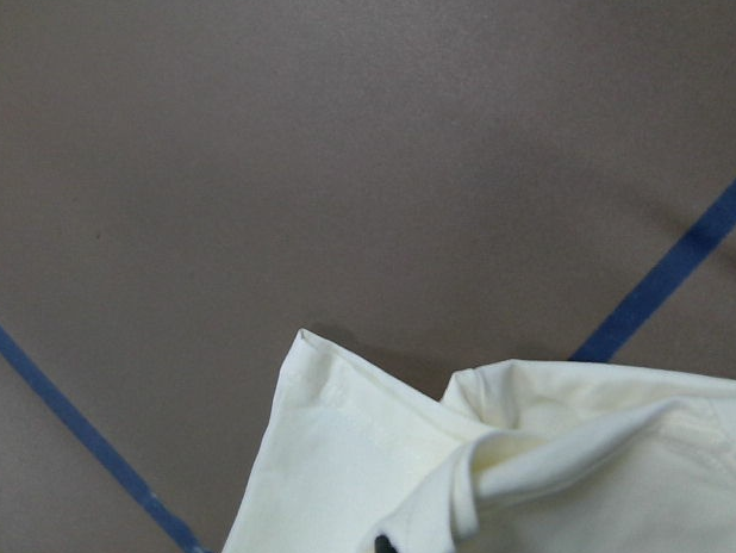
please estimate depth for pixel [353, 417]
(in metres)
0.208 m
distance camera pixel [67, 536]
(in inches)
10.0 in
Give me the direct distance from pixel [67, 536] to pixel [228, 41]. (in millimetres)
234 mm
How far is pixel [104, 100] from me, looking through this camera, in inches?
9.6 in
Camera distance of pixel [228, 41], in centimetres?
22.6 cm
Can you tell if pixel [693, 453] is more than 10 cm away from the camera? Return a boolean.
true
